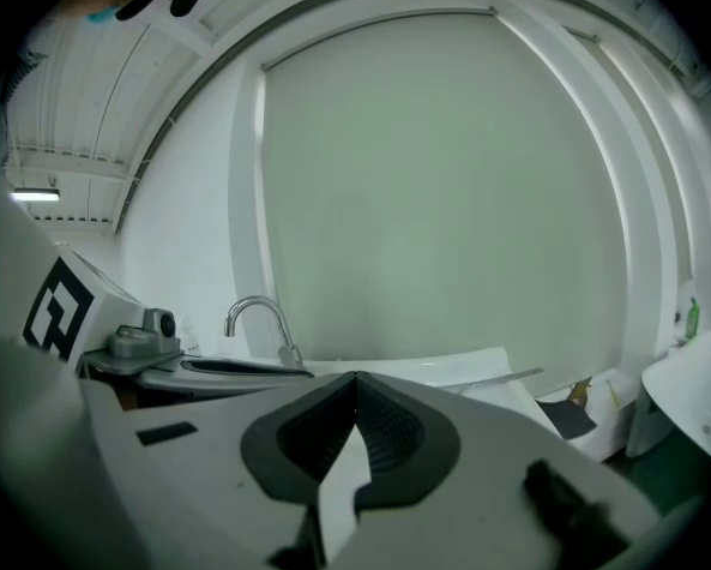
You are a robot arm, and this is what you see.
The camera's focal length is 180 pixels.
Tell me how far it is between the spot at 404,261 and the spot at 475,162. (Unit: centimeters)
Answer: 42.8 centimeters.
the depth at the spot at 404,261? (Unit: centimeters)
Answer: 58.9 centimeters.
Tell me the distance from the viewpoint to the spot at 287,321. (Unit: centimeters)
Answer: 75.7 centimeters.
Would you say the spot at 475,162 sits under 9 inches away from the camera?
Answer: No.
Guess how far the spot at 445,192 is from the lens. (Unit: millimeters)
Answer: 522 millimeters.
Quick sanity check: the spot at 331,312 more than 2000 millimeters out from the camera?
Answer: No.
